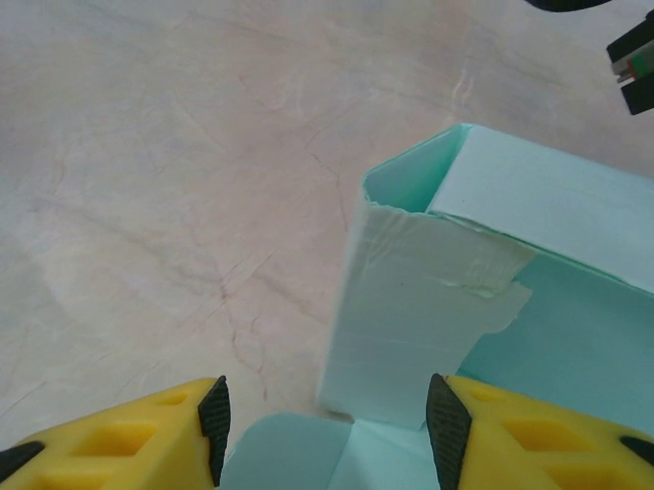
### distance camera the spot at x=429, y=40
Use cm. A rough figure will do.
38

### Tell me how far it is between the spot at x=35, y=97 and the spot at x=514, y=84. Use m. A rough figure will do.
0.37

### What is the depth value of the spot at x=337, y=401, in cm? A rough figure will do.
14

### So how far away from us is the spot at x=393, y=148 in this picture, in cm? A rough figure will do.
26

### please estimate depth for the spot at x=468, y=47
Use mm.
371

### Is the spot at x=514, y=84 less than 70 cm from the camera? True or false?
True.

